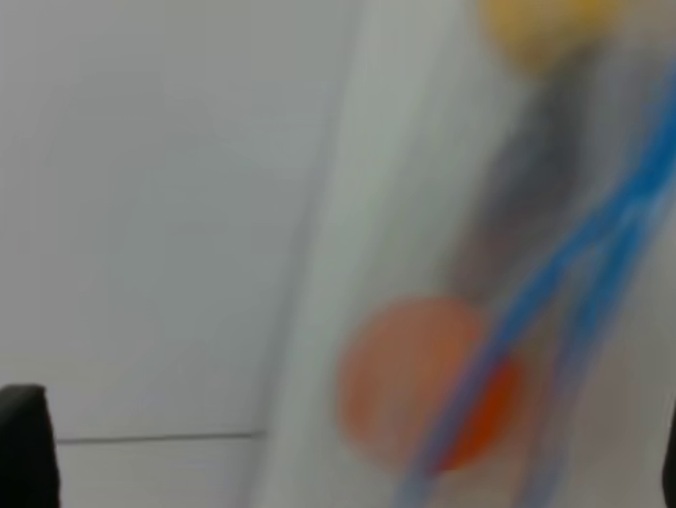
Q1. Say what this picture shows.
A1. A blurry close-up shows a round orange shape and a yellow one behind blue strips, next to a plain pale grey surface.

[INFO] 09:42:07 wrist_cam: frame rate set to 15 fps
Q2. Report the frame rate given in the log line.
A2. 15 fps

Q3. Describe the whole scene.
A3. The left side is a plain pale grey surface with a thin dark line near the bottom. On the right, out of focus, are a round orange shape, a yellow shape at the top, a dark greyish patch between them and blue strips running diagonally. Black parts, probably the gripper's fingers, poke in at the lower left and right edges.

Q4. What's the distance from my viewpoint to the strip located at x=634, y=179? Give it in mm. Write numbers in words.
A4. Three hundred eleven millimetres

